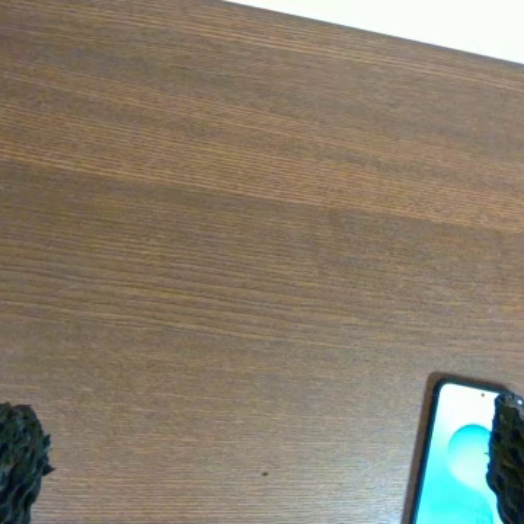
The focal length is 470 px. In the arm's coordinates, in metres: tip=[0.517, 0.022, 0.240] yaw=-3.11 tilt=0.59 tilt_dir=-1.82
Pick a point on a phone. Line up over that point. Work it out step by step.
Phone: at (454, 497)
Going straight down, the gripper lands at: (204, 347)
Gap right in the image ≈ 0.190 m
Gap up in the image ≈ -0.114 m
Image right, in the arm's axes = (cos(yaw), sin(yaw)) = (cos(-3.11), sin(-3.11)) = (-1.000, -0.032)
Image up, in the arm's axes = (-sin(yaw), cos(yaw)) = (0.032, -1.000)
Move = gap right × image right + gap up × image up = 0.190 × (-1.000, -0.032) + (-0.114) × (0.032, -1.000) = (-0.194, 0.108) m
Goal = tip + move = (0.517, 0.022) + (-0.194, 0.108) = (0.323, 0.130) m
Distance to move = √((-0.194)² + 0.108²) = 0.222 m
Lined up before the move (within 0.02 m)? 0.222 ≥ 0.02, so no
